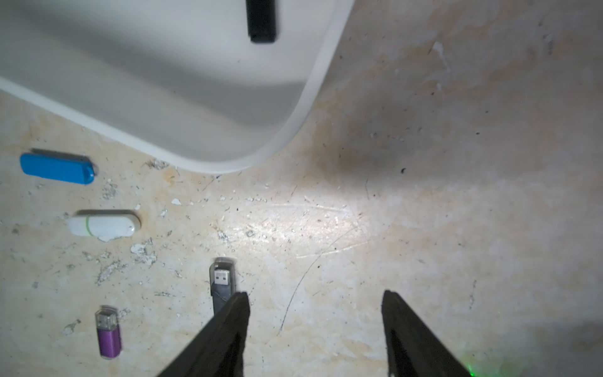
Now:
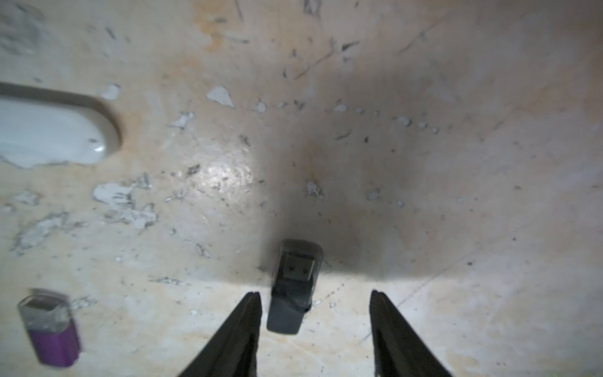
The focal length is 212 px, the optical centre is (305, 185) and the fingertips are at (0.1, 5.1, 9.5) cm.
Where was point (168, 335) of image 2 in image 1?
[166, 333]
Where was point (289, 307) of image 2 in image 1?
[221, 302]
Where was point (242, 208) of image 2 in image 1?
[193, 248]
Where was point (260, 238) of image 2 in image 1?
[203, 264]
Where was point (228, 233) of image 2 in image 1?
[188, 262]
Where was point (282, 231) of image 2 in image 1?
[213, 258]
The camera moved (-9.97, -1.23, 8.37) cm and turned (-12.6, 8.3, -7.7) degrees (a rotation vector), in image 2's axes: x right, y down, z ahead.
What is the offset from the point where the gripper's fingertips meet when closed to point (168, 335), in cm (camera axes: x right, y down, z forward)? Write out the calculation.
Match in image 1: (166, 333)
Lens distortion: small
With the camera's turn undone = (166, 333) rotated by (12.6, -8.3, 7.7) degrees = (121, 263)
Parallax in y = 263 - 335 = -72 px
Pixels from centre = 263 - 185 = 78 px
Depth = (focal length * move down - pixels from centre * move ahead) / parallax = (212 * (-1.23) - 78 * 8.37) / (-72) = (-260.76 - 652.86) / (-72) = -913.62 / (-72) = 12.7 cm
Right of the camera: about -8.3 cm
Down from the camera: about 8.4 cm
Offset = (right, down, depth) - fingertips = (-8.3, 8.4, 12.7) - (0.1, 5.1, 9.5) = (-8.4, 3.3, 3.2) cm
Would closing now pinch that exact spot? no
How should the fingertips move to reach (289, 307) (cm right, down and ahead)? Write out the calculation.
Match in image 1: (221, 302)
Lens distortion: small
With the camera's turn undone = (221, 302) rotated by (12.6, -8.3, 7.7) degrees = (180, 239)
Parallax in x = 180 - 289 = -109 px
Pixels from centre = 180 - 305 = -125 px
Depth = (focal length * move right - pixels from centre * move ahead) / parallax = (212 * (-9.97) - (-125) * 8.37) / (-109) = (-2113.64 - (-1046.25)) / (-109) = -1067.39 / (-109) = 9.8 cm
Right of the camera: about -0.7 cm
Down from the camera: about 5.2 cm
Offset = (right, down, depth) - fingertips = (-0.7, 5.2, 9.8) - (0.1, 5.1, 9.5) = (-0.8, 0.1, 0.3) cm
Would closing now pinch that exact spot? yes
